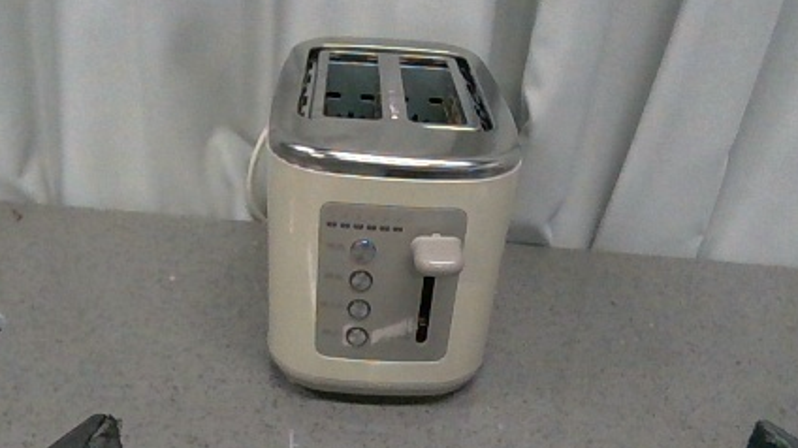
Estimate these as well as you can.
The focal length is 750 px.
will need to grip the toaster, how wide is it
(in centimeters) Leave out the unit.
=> 14.2
